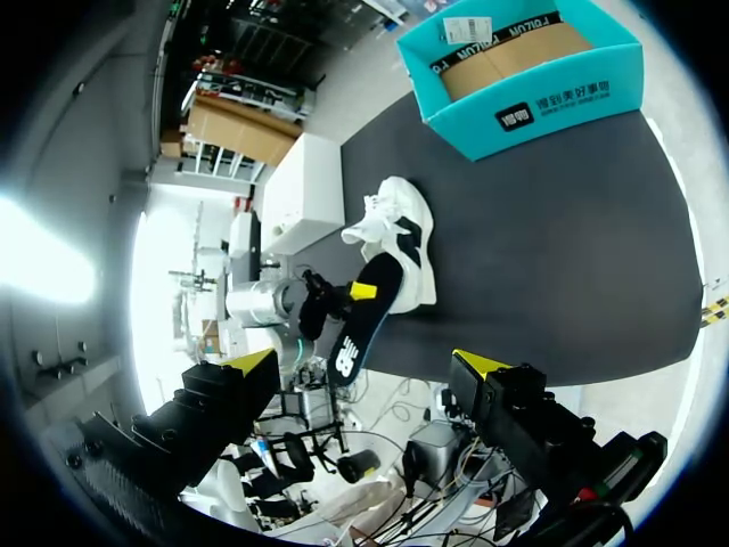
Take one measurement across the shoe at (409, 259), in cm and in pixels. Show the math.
Actual span ≈ 25.2 cm
Opposite edges: (369, 196), (435, 300)
Span in the image = √((435 − 369)² + (300 − 196)²) = 123 px
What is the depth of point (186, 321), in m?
1.917
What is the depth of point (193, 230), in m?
3.795
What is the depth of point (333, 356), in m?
0.357
